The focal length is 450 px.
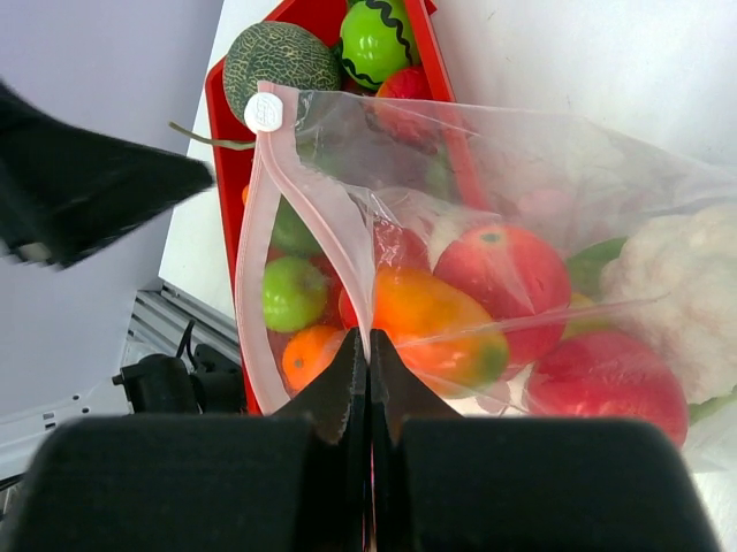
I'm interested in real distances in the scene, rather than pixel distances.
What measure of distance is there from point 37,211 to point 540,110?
0.367 metres

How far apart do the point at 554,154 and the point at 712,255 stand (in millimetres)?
139

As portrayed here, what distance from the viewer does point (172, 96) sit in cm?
71.7

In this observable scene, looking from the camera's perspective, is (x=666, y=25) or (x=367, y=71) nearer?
(x=666, y=25)

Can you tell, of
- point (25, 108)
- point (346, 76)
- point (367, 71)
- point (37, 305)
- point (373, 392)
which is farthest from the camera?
point (37, 305)

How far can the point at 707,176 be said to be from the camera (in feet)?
1.026

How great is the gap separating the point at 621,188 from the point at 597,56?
0.113 meters

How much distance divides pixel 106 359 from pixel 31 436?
15.54 inches

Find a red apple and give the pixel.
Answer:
(501, 270)

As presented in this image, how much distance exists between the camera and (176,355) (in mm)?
654

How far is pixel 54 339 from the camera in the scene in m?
0.689

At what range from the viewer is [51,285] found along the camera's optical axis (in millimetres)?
664

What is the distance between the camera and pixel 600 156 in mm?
355

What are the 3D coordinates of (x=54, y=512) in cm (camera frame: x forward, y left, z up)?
(3.0, 2.1, -1.6)

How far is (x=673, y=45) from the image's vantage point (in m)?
0.332

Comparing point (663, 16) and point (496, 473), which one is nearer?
point (496, 473)

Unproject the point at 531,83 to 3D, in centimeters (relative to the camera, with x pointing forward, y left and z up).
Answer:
(39.4, -13.9, 17.4)

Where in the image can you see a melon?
(282, 58)

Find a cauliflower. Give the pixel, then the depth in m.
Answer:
(679, 288), 0.300 m

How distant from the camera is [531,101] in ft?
1.287
